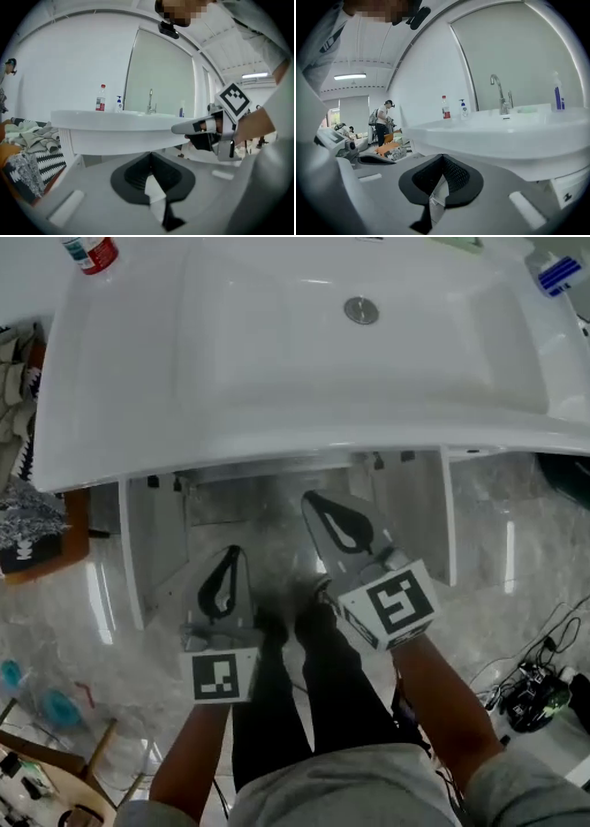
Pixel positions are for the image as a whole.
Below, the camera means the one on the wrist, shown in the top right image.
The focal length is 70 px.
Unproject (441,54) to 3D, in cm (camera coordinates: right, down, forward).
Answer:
(-2.8, -80.7, 68.7)

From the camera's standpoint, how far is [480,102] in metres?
0.68

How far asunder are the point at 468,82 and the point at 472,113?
335mm

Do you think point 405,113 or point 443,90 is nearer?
point 443,90

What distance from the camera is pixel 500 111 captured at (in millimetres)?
396

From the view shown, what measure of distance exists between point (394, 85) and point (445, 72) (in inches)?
88.01

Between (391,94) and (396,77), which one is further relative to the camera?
(391,94)

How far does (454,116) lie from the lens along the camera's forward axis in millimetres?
680

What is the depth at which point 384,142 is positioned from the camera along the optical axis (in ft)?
4.28

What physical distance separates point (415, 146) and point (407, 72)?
1644mm

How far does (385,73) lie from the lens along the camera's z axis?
1862 millimetres

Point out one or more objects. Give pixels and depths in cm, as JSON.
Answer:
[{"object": "pump bottle", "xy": [464, 109], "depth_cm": 52.5}, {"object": "tap", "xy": [503, 106], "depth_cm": 36.3}]

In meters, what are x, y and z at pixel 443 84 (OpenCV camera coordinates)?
(-0.005, -0.382, 0.735)

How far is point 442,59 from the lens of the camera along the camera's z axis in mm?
688

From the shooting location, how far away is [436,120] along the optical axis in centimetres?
88.7

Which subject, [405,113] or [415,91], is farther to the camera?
[405,113]

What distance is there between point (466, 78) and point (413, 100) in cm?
99.2

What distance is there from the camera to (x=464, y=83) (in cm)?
58.0
